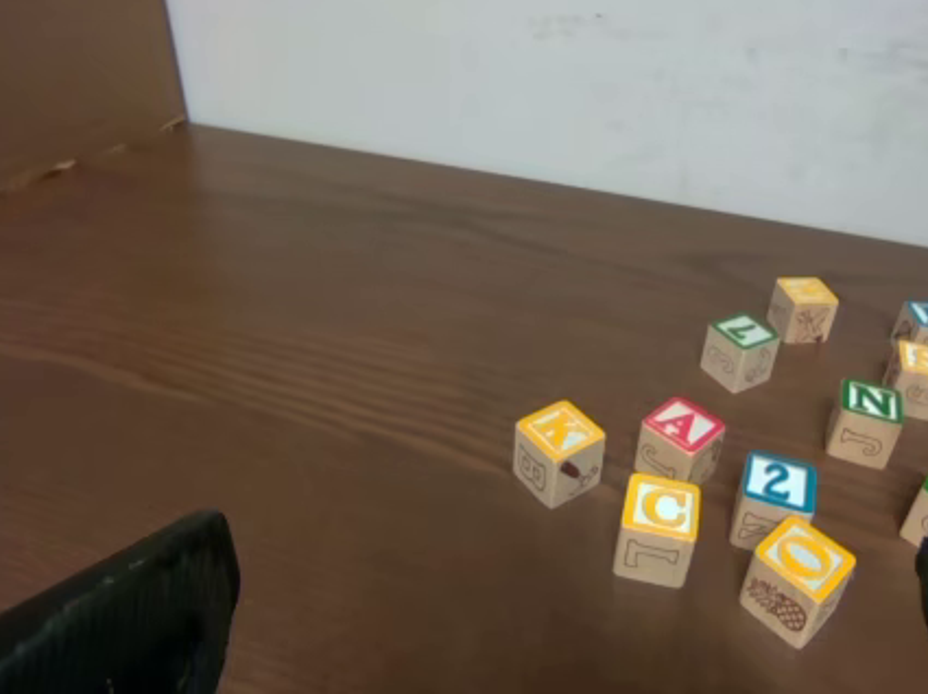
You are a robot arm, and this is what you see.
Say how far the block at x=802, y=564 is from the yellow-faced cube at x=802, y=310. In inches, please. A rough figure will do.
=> 8
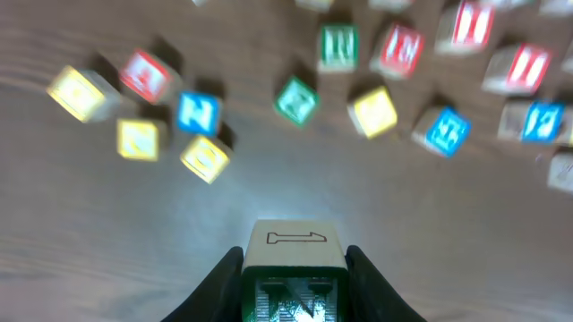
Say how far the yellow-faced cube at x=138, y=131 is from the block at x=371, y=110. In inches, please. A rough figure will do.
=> 8
